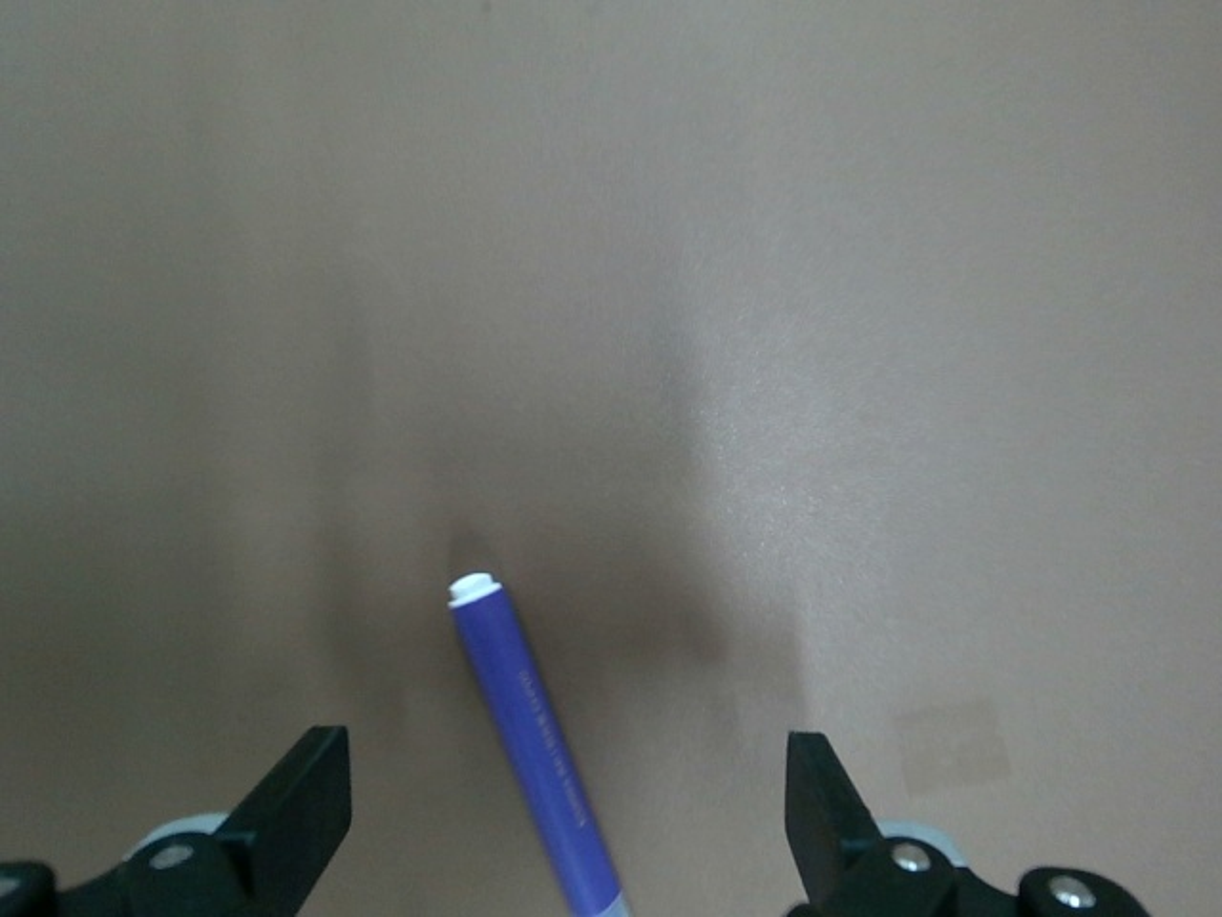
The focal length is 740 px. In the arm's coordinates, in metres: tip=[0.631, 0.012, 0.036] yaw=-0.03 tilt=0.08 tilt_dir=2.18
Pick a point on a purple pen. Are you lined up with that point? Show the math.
Purple pen: pixel (485, 619)
Going straight down, the gripper lands at: (589, 680)
Offset right in the picture ~ -0.029 m
Offset up in the picture ~ 0.019 m
Picture right, in the arm's axes = (cos(yaw), sin(yaw)) = (cos(-0.03), sin(-0.03)) = (1.000, -0.030)
Picture up, in the arm's axes = (-sin(yaw), cos(yaw)) = (0.030, 1.000)
Move = offset right * picture right + offset up * picture up = -0.029 * (1.000, -0.030) + 0.019 * (0.030, 1.000) = (-0.028, 0.020) m
Goal = tip + move = (0.631, 0.012) + (-0.028, 0.020) = (0.603, 0.032) m
Distance to move = sqrt((-0.028)**2 + 0.020**2) = 0.034 m
Lined up (within 0.02 m)? 0.034 >= 0.02, so no
